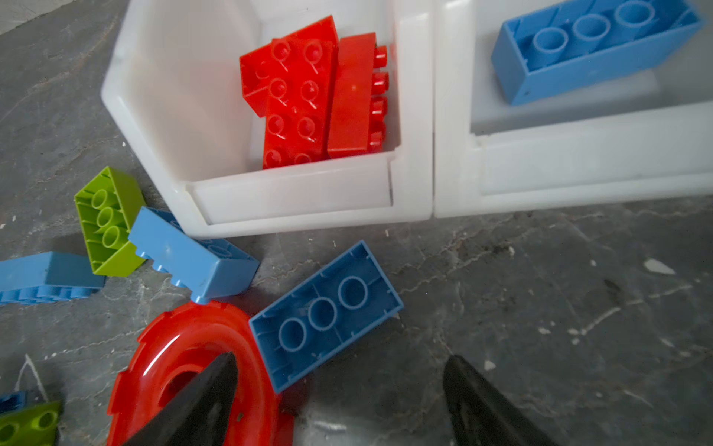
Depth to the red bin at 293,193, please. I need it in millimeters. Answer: The red bin at 293,193 has a depth from the camera of 107 mm.
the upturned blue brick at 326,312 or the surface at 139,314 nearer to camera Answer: In this photo, of the upturned blue brick at 326,312 and the surface at 139,314, the one closer to the camera is the upturned blue brick at 326,312.
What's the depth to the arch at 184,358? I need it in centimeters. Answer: The distance from the camera to the arch at 184,358 is 12.8 cm.
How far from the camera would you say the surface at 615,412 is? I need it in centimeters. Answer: The camera is separated from the surface at 615,412 by 9.4 cm.
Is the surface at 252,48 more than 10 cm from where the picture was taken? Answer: yes
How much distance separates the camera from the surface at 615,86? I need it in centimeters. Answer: The distance between the lens and the surface at 615,86 is 11.9 cm.
